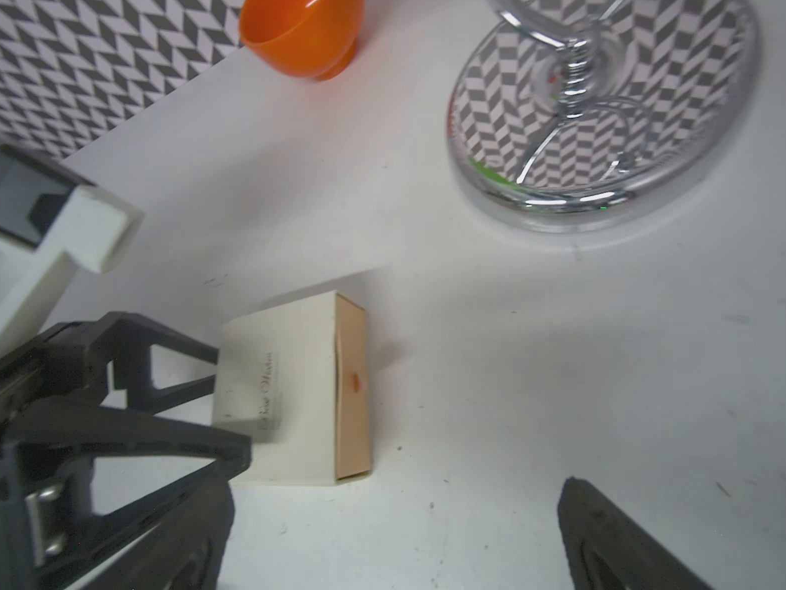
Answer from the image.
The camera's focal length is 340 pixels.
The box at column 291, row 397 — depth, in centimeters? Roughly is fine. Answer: about 17 cm
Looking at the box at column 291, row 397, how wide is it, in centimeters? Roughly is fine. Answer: about 9 cm
